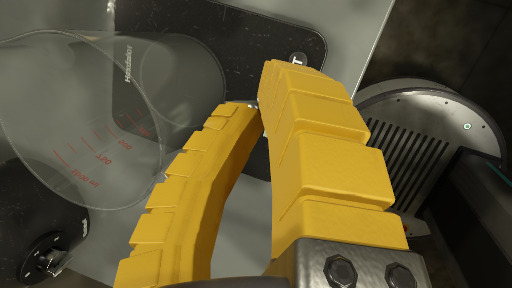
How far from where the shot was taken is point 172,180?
0.112 meters

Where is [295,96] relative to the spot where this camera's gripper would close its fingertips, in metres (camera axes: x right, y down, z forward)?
(0.003, 0.006, -0.075)

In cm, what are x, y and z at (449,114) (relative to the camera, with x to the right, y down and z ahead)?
(57.5, -8.8, 85.8)

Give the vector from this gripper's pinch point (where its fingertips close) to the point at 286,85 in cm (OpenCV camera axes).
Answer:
(0.1, 0.3, -6.8)

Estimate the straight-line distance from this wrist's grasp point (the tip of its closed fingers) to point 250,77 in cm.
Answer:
15.8

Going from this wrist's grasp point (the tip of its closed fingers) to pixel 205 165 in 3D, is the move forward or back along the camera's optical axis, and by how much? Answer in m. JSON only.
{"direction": "back", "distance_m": 0.028}

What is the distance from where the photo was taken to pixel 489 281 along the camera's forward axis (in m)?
0.627

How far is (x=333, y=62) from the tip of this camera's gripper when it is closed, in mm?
170

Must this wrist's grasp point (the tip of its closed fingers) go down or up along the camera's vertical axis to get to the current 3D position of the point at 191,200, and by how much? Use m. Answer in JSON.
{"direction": "down", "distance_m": 0.037}

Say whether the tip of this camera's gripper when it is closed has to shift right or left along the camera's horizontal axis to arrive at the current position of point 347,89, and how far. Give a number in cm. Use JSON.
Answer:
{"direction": "right", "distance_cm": 8.5}

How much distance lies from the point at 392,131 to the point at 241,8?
79.3cm

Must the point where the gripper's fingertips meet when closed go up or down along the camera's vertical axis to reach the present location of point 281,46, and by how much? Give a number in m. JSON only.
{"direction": "up", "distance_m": 0.074}

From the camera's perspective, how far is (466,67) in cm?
101.4

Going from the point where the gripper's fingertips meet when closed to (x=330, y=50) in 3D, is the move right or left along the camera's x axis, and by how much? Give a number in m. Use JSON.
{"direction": "right", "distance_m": 0.065}

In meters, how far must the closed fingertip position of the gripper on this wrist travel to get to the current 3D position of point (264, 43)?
0.154

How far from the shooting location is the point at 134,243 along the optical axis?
0.095m

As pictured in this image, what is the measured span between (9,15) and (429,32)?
1132mm

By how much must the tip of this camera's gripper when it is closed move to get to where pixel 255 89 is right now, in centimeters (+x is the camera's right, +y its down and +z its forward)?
(-0.7, -3.8, 15.3)

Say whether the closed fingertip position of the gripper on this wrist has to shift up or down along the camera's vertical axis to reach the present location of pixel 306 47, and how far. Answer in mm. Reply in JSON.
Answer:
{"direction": "up", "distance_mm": 72}
